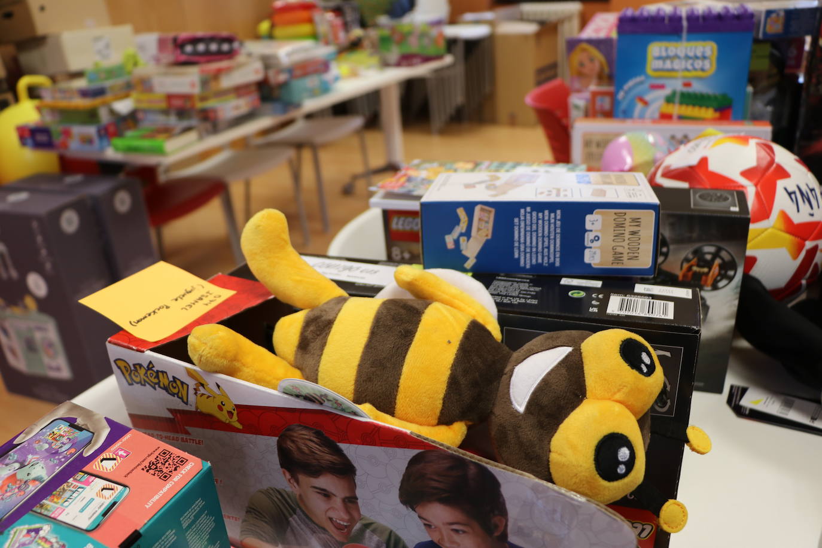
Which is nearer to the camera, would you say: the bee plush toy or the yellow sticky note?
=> the bee plush toy
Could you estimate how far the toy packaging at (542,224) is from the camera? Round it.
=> approximately 66 cm
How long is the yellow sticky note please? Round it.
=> approximately 11 cm
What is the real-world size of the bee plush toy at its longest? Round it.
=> approximately 32 cm
